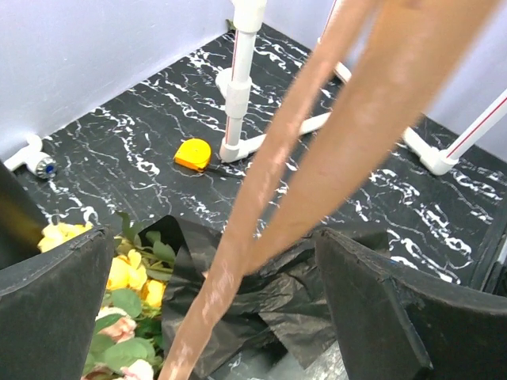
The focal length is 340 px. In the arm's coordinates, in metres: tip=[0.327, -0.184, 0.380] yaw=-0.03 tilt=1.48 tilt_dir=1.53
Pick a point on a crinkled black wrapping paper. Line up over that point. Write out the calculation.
Crinkled black wrapping paper: at (280, 312)
Going straight down, the gripper lands at: (183, 363)
Offset right in the picture ≈ 0.121 m
Offset up in the picture ≈ 0.057 m
Picture right, in the arm's axes = (cos(yaw), sin(yaw)) = (cos(-0.03), sin(-0.03)) = (1.000, -0.030)
Picture up, in the arm's axes = (-sin(yaw), cos(yaw)) = (0.030, 1.000)
Move = offset right × picture right + offset up × picture up = 0.121 × (1.000, -0.030) + 0.057 × (0.030, 1.000) = (0.123, 0.053) m
Goal = tip + move = (0.327, -0.184) + (0.123, 0.053) = (0.450, -0.131) m
Length of the move = √(0.123² + 0.053²) = 0.134 m
Lined up before moving (within 0.02 m)? 0.134 ≥ 0.02, so no
